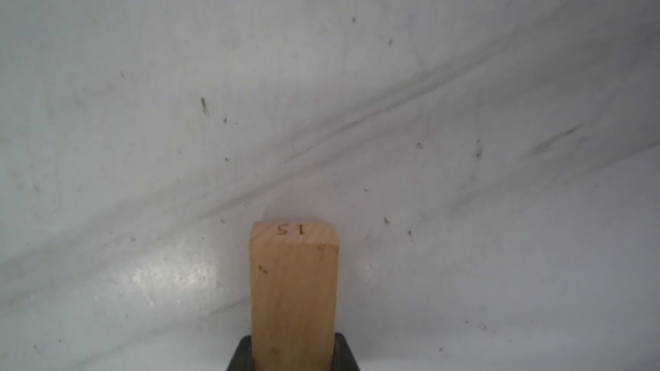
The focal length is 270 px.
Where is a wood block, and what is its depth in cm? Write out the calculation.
Location: (293, 248)
Endpoints: (251, 328), (334, 328)
Apparent size = 334 - 251 = 83 px
True size ≈ 2.4 cm
Depth = focal length × true size / apparent size = 270 × 2.4 / 83 = 7.8 cm
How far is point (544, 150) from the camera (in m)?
0.082
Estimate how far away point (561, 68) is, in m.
0.076
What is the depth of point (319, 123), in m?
0.079
